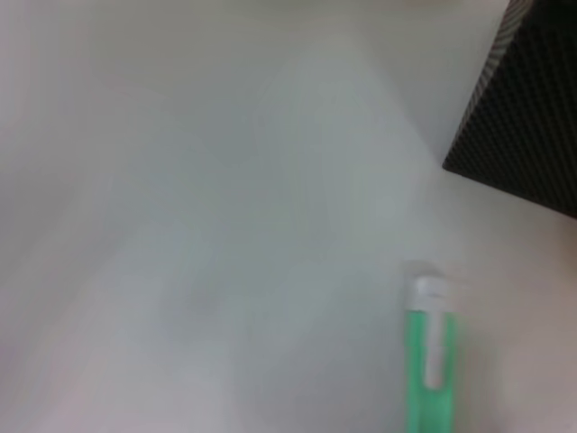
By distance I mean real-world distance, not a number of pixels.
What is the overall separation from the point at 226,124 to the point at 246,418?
0.111 metres

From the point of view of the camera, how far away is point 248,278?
20.6 cm

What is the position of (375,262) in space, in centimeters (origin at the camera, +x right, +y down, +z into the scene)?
(3.0, 1.7, 20.2)

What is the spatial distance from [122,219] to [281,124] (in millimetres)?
73

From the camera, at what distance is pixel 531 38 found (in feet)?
0.369

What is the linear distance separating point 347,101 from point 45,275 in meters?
0.136

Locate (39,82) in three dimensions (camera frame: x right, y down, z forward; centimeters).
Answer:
(-10.7, -5.7, 23.1)

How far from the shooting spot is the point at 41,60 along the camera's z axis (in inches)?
9.15

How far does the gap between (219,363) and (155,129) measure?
0.096 metres

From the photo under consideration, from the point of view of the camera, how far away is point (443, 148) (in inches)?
8.15

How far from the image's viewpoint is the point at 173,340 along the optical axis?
0.205 meters

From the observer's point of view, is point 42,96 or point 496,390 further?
point 42,96

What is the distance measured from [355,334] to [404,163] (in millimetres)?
66

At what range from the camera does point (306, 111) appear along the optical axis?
21.6cm

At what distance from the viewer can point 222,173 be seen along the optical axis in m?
0.215

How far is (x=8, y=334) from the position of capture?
212mm

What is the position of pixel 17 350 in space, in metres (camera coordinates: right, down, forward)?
(-0.106, 0.051, 0.210)

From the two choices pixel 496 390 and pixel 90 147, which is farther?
pixel 90 147

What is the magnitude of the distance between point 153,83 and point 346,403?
0.146 meters

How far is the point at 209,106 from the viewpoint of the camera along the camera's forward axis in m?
0.220
